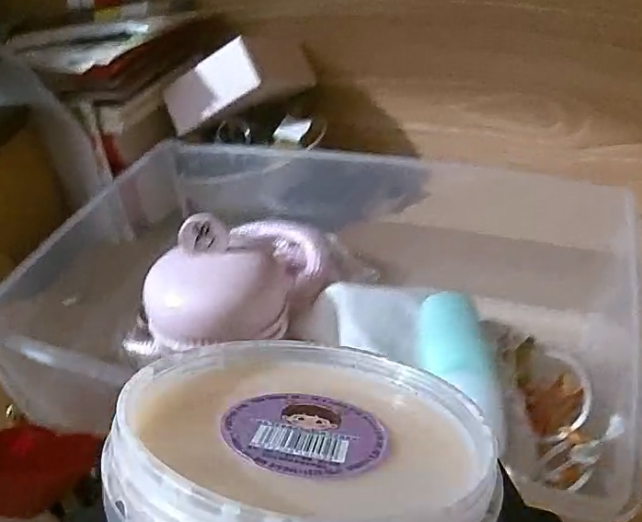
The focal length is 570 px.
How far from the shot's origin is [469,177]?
256 mm

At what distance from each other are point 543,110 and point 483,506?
0.30 metres

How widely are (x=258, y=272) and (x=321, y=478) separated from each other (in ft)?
0.50

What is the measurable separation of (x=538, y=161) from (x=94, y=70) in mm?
280

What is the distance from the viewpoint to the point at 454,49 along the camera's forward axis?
0.33 metres

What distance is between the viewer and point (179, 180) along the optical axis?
33.2 cm

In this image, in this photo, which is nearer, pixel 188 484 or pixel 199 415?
pixel 188 484

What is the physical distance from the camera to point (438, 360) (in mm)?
189

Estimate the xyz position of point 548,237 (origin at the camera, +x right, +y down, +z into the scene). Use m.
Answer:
(0.109, -0.013, 0.257)

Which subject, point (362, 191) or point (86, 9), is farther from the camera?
point (86, 9)

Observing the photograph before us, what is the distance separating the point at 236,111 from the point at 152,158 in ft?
0.22

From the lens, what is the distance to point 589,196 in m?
0.23

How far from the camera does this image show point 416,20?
0.33 metres

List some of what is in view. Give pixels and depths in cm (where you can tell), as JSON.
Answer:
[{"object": "pink round case", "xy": [211, 285], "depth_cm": 22.1}, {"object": "clear plastic container", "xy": [629, 295]}]

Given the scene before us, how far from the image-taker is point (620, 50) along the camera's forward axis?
0.28 m

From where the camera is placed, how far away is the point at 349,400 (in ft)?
0.34

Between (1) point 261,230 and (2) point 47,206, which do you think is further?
(2) point 47,206

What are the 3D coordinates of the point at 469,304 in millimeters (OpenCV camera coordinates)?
(56, 16, 209)
